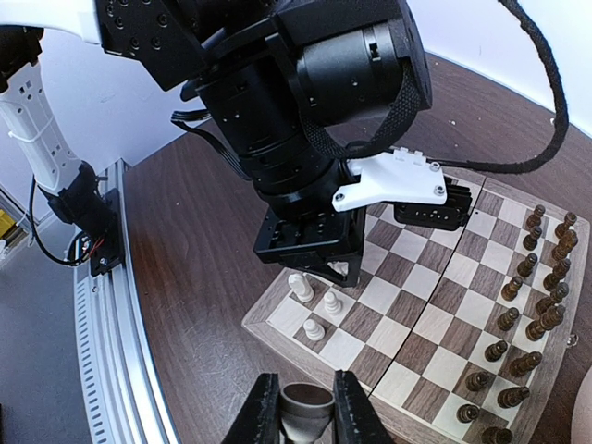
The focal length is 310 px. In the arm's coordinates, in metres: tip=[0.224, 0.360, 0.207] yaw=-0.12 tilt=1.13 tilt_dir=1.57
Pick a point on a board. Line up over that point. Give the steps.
Board: pixel (413, 328)
Where the gripper would land: (305, 387)
Gap right in the picture ~ 0.056 m
Gap up in the picture ~ 0.072 m
Picture right, in the arm's axes = (cos(yaw), sin(yaw)) = (cos(-0.12), sin(-0.12)) = (0.993, -0.120)
Picture up, in the arm's axes = (-sin(yaw), cos(yaw)) = (0.120, 0.993)
Move = gap right * picture right + gap up * picture up = 0.056 * (0.993, -0.120) + 0.072 * (0.120, 0.993) = (0.064, 0.065) m
Target = tip + move = (0.224, 0.360) + (0.064, 0.065) = (0.288, 0.425) m
Distance to move = sqrt(0.064**2 + 0.065**2) = 0.091 m
Lined up to begin with (within 0.02 m)? 0.091 >= 0.02, so no
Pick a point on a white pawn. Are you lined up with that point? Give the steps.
White pawn: pixel (299, 282)
Where the gripper would land: (305, 387)
Gap right in the picture ~ -0.038 m
Gap up in the picture ~ 0.116 m
Picture right, in the arm's axes = (cos(yaw), sin(yaw)) = (cos(-0.12), sin(-0.12)) = (0.993, -0.120)
Picture up, in the arm's axes = (-sin(yaw), cos(yaw)) = (0.120, 0.993)
Move = gap right * picture right + gap up * picture up = -0.038 * (0.993, -0.120) + 0.116 * (0.120, 0.993) = (-0.024, 0.120) m
Target = tip + move = (0.224, 0.360) + (-0.024, 0.120) = (0.200, 0.480) m
Distance to move = sqrt((-0.024)**2 + 0.120**2) = 0.122 m
Lined up (within 0.02 m)? 0.122 >= 0.02, so no
